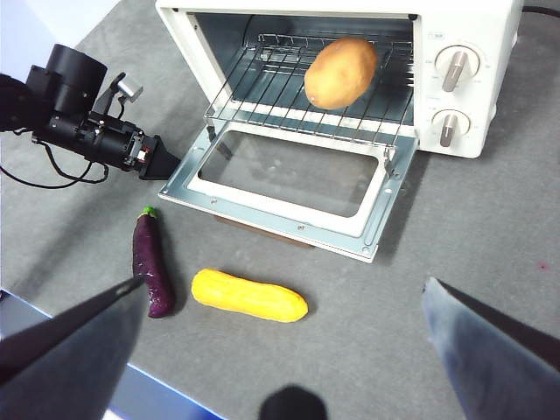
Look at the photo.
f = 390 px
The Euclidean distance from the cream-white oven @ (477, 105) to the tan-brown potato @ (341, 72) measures 0.14 metres.
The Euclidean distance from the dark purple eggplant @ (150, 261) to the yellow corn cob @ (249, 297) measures 0.14 metres.
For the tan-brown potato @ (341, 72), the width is 0.06 metres.
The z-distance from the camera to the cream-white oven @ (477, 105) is 0.38 metres.
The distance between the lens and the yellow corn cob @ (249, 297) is 0.41 metres.
